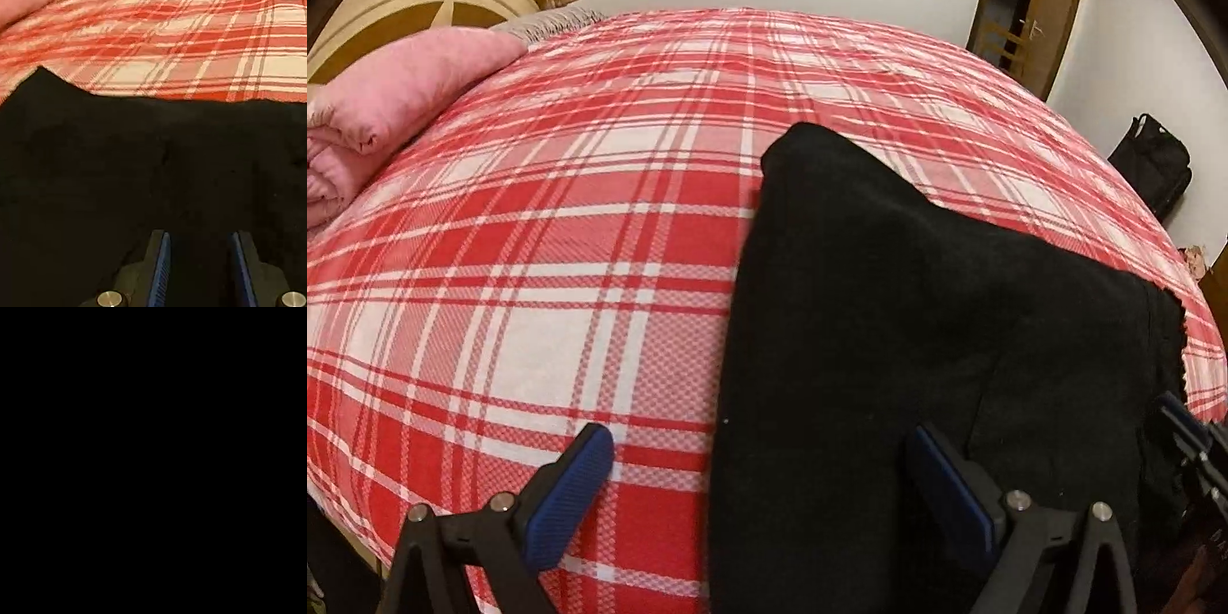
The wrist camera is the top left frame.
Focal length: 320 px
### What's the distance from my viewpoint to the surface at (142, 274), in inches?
Approx. 3.4 inches.

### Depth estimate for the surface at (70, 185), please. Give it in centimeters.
Approx. 18.6 centimeters.

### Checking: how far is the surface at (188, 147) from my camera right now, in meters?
Approx. 0.161 meters.

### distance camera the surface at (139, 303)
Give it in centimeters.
Approx. 7.4 centimeters.

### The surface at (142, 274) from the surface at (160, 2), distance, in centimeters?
Approx. 61.5 centimeters.

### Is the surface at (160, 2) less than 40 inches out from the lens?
Yes.

